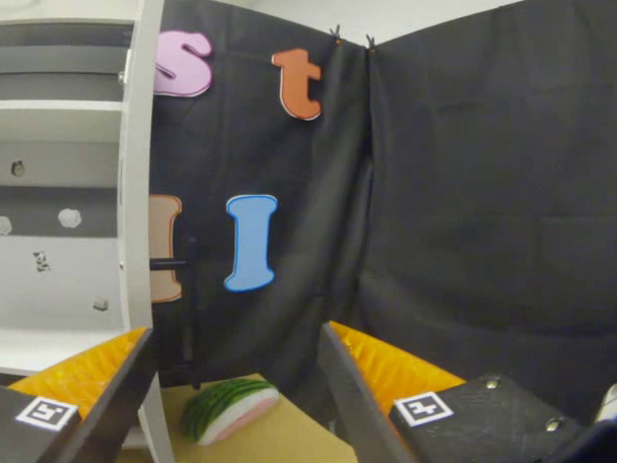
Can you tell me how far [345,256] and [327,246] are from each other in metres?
0.10

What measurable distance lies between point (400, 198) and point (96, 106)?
0.92 m

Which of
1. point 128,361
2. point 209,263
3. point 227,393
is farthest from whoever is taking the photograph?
point 209,263

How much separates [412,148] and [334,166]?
0.27 m

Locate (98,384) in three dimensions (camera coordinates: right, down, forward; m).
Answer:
(-0.068, 0.064, 0.086)

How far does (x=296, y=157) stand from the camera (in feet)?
3.16

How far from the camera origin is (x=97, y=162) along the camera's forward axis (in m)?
0.59

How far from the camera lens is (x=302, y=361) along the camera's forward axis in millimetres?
1145

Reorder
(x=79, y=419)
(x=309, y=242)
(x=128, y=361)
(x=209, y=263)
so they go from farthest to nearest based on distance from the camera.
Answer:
(x=309, y=242) → (x=209, y=263) → (x=128, y=361) → (x=79, y=419)

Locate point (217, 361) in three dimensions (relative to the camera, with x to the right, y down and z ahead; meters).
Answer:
(-0.269, 0.490, 0.958)

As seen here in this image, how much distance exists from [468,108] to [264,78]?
2.073ft

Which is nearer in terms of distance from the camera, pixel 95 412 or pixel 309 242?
pixel 95 412

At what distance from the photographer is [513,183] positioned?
30.35 inches

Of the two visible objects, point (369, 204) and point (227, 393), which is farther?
point (369, 204)

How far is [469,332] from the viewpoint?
2.839ft

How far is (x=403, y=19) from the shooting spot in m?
1.10

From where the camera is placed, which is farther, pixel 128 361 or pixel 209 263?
pixel 209 263

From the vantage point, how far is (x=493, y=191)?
0.82 m

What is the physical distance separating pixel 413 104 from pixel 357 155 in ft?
0.92

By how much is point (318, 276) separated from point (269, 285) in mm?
167

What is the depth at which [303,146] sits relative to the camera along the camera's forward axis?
97.7 cm

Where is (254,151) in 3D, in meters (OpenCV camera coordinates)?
(-0.149, -0.253, 0.880)

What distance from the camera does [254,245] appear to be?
0.94m
